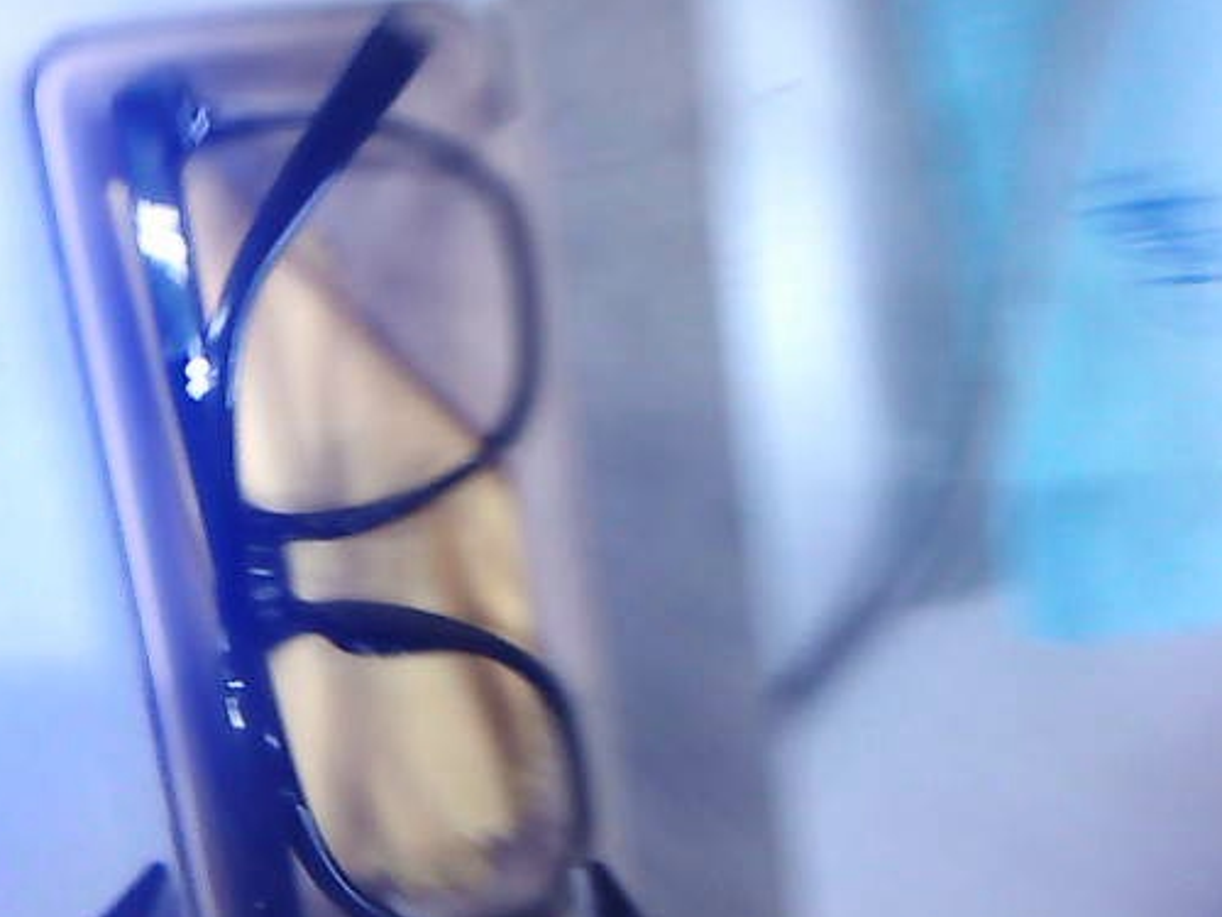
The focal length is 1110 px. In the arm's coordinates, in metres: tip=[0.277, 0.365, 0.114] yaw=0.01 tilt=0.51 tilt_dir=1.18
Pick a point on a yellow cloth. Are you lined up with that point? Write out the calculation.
Yellow cloth: at (404, 668)
Going straight down, the gripper lands at: (325, 628)
Offset right in the picture ≈ 0.013 m
Offset up in the picture ≈ -0.007 m
Picture right, in the arm's axes = (cos(yaw), sin(yaw)) = (cos(0.01), sin(0.01)) = (1.000, 0.010)
Picture up, in the arm's axes = (-sin(yaw), cos(yaw)) = (-0.010, 1.000)
Move = offset right × picture right + offset up × picture up = 0.013 × (1.000, 0.010) + (-0.007) × (-0.010, 1.000) = (0.013, -0.007) m
Goal = tip + move = (0.277, 0.365) + (0.013, -0.007) = (0.290, 0.358) m
Length of the move = √(0.013² + (-0.007)²) = 0.015 m
Lined up (within 0.02 m)? 0.015 < 0.02, so yes
